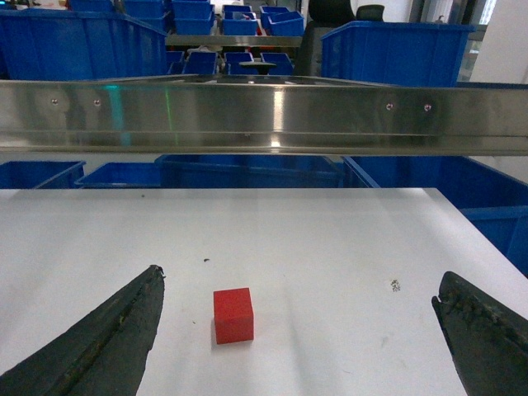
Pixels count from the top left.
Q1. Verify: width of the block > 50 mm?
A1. No

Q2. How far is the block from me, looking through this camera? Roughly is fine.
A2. 292 mm

